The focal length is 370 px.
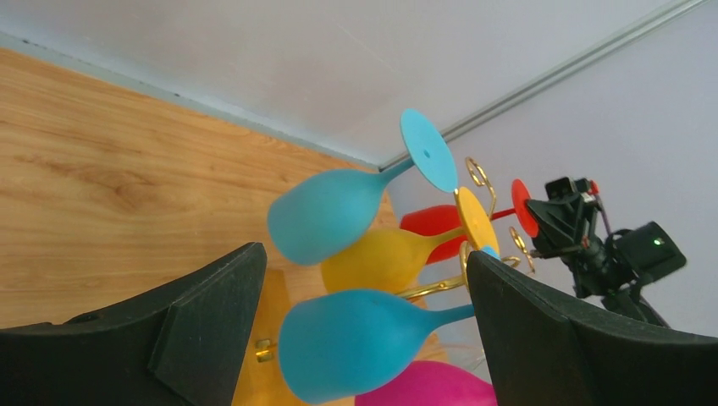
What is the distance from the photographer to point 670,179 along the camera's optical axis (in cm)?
72.1

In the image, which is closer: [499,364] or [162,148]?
[499,364]

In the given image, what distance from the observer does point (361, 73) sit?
25.85 inches

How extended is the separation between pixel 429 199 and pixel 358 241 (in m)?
0.666

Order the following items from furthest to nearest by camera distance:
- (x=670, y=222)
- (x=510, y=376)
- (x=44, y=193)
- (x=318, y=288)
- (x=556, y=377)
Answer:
(x=670, y=222)
(x=318, y=288)
(x=44, y=193)
(x=510, y=376)
(x=556, y=377)

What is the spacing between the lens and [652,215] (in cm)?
73.3

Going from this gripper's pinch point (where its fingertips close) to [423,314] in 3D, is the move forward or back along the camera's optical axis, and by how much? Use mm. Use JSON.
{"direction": "forward", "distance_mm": 114}

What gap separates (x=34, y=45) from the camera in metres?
0.416

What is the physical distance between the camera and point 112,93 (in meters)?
0.453

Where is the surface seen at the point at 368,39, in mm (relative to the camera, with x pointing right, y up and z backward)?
(5, 268, -583)

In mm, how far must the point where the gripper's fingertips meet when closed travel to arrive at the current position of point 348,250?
225

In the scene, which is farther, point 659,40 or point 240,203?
point 659,40

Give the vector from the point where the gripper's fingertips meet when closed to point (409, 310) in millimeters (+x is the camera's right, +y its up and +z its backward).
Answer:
(32, -56, -113)

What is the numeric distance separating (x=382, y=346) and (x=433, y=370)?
0.282 ft

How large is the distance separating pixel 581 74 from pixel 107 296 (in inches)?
37.78

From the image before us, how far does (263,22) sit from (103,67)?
217mm

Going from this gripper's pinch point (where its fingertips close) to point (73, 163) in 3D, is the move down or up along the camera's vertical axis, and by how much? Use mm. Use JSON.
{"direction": "up", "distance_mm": 64}

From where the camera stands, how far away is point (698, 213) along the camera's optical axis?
69.3 centimetres

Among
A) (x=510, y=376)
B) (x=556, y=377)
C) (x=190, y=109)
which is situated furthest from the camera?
(x=190, y=109)

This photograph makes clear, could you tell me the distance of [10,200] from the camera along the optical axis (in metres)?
0.327

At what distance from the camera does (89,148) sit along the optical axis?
1.319 feet

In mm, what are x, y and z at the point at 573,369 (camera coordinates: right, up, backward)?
(41, -32, -72)

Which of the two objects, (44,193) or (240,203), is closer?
(44,193)

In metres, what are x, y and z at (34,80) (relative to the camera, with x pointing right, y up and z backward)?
(-0.354, 0.135, -0.386)

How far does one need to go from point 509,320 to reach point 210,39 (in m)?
0.528

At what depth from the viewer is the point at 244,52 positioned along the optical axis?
1.740ft

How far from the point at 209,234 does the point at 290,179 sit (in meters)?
0.224
